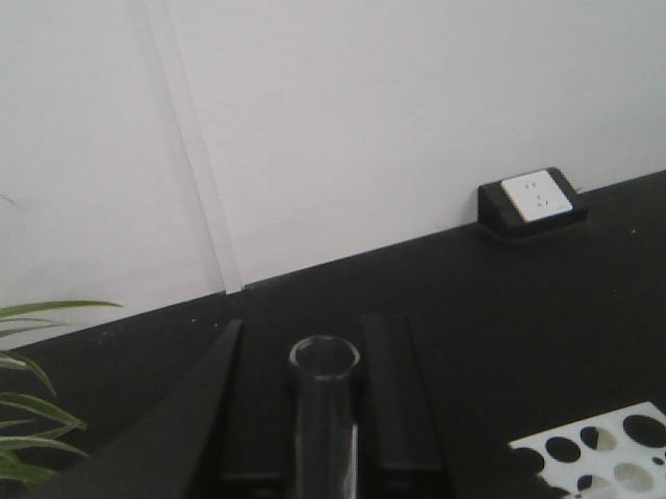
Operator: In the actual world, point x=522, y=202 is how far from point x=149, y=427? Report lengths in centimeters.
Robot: around 83.4 cm
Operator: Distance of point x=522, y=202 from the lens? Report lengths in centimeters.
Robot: around 83.2 cm
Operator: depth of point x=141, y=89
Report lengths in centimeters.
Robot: around 65.8 cm
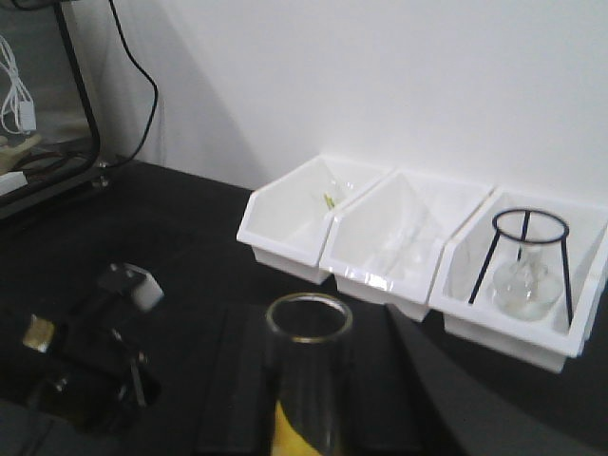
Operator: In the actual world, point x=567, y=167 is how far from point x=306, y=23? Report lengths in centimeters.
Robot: around 44.5 cm
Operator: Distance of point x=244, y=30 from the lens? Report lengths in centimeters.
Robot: around 84.8 cm
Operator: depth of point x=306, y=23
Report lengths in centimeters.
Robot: around 76.4 cm
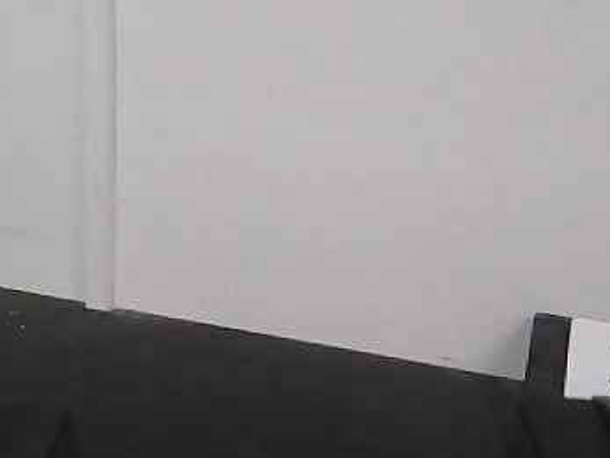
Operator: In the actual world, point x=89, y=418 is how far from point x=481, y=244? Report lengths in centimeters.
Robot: around 36.9 cm
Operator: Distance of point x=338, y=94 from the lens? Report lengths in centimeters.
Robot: around 79.4 cm
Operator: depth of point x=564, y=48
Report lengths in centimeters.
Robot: around 72.9 cm
